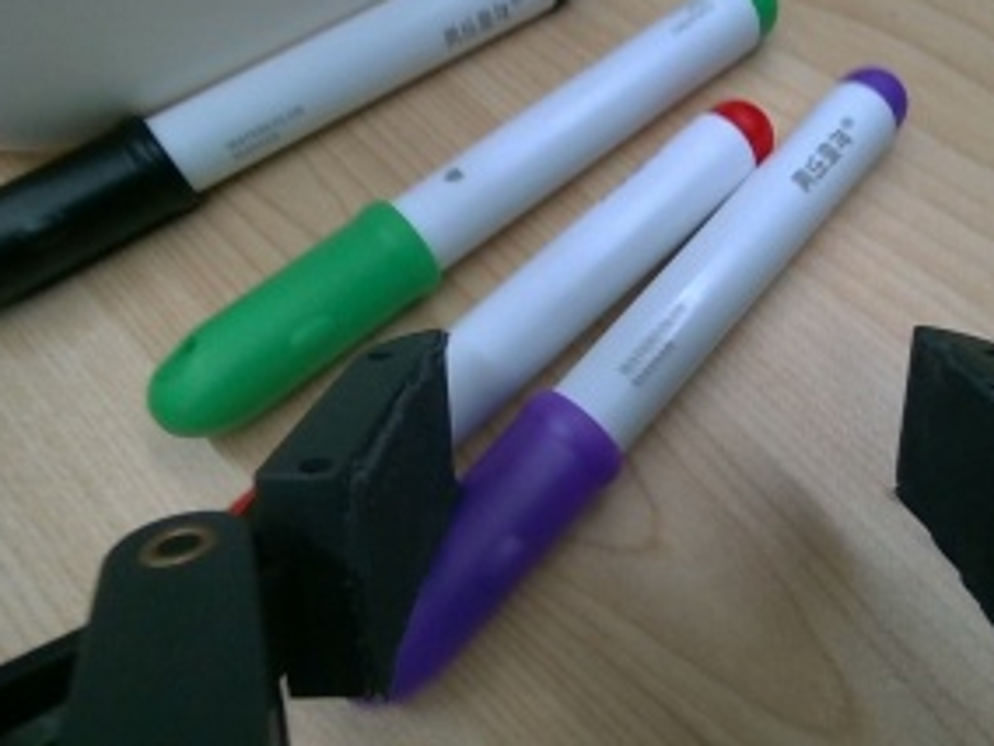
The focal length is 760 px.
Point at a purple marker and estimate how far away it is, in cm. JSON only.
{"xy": [554, 457], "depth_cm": 10.6}
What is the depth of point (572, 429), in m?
0.108
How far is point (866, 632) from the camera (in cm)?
11.1
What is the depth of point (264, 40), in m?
0.136
